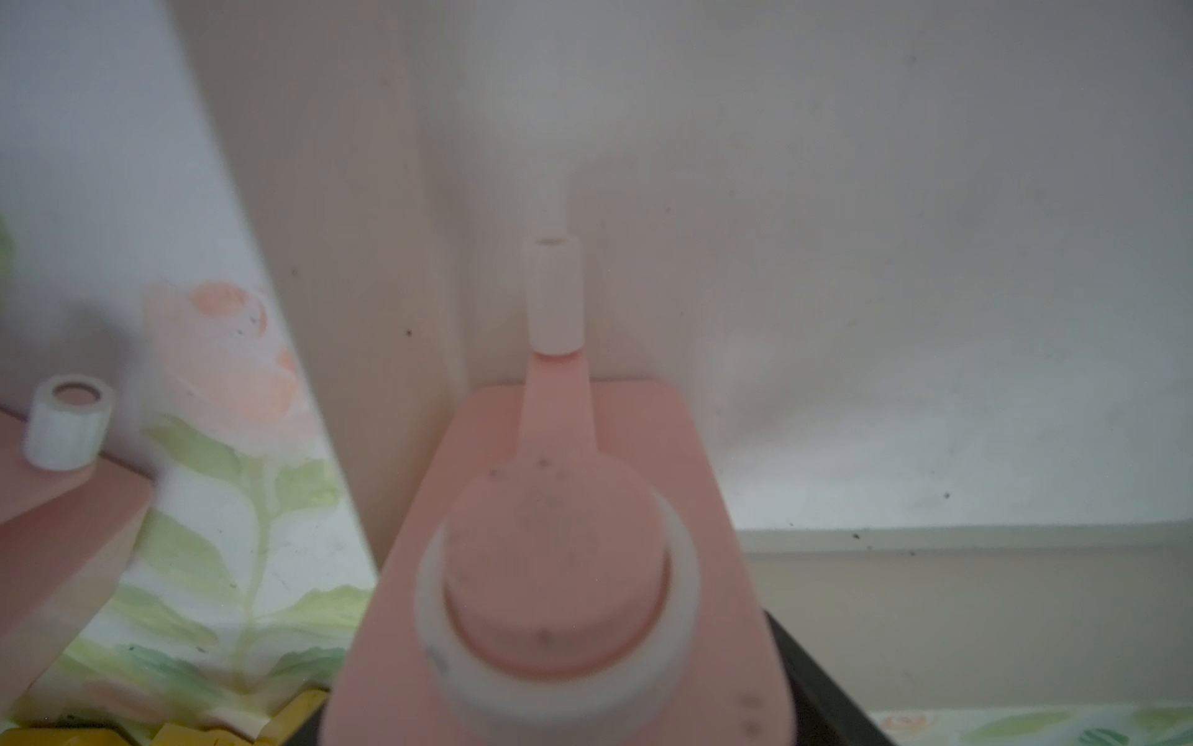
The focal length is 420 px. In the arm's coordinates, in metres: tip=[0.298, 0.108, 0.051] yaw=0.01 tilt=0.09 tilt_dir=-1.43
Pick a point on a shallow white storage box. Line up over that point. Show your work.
Shallow white storage box: pixel (969, 539)
Where the gripper would land: (587, 494)
Gap right in the image ≈ 0.132 m
Gap up in the image ≈ -0.022 m
Image right, in the arm's axes = (cos(yaw), sin(yaw)) = (cos(0.01), sin(0.01)) = (1.000, 0.010)
Image up, in the arm's axes = (-sin(yaw), cos(yaw)) = (-0.010, 1.000)
Move = gap right × image right + gap up × image up = 0.132 × (1.000, 0.010) + (-0.022) × (-0.010, 1.000) = (0.132, -0.021) m
New position = tip + move = (0.298, 0.108) + (0.132, -0.021) = (0.430, 0.087) m
Length of the move = √(0.132² + (-0.021)²) = 0.134 m
Lined up before the move (within 0.02 m)? 0.134 ≥ 0.02, so no
